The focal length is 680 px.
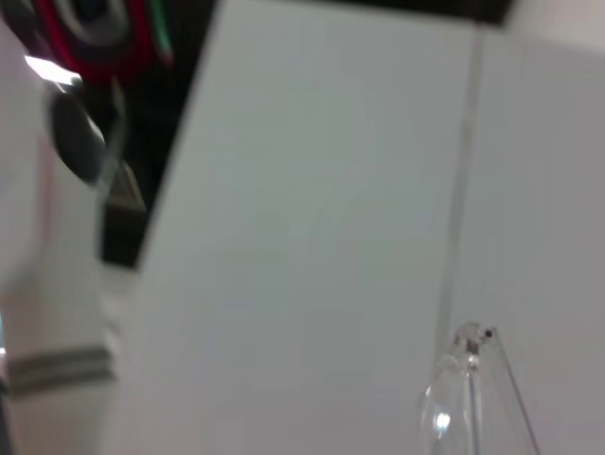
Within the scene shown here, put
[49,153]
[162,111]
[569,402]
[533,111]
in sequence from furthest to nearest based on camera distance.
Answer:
1. [162,111]
2. [533,111]
3. [569,402]
4. [49,153]

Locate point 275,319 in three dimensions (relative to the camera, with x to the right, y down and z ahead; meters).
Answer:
(-0.033, 0.115, 0.855)

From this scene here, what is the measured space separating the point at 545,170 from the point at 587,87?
177mm

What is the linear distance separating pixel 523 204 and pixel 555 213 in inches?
1.67

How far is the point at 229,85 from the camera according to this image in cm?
104.8

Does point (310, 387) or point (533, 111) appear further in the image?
point (533, 111)

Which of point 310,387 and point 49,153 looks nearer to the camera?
point 49,153

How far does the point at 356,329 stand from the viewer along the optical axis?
849 mm

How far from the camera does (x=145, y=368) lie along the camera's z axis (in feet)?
2.70

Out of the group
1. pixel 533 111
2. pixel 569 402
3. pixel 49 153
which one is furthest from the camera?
pixel 533 111

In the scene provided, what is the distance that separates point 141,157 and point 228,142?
321.9cm

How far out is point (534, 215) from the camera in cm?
93.4

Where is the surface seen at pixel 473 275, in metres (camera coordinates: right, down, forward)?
(0.219, 0.061, 0.888)

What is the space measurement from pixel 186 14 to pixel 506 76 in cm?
285.0

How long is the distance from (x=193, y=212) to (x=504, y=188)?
0.43 metres

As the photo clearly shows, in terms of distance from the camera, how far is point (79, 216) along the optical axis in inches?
18.81

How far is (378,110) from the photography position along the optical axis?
1024mm

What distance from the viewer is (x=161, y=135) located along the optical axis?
13.385 ft

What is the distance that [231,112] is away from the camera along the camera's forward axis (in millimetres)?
1021

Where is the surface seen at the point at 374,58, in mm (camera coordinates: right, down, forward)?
(113, -265, 1076)

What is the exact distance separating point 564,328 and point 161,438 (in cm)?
49.9

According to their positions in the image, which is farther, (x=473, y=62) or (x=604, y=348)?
(x=473, y=62)

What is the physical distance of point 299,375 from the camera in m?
0.82
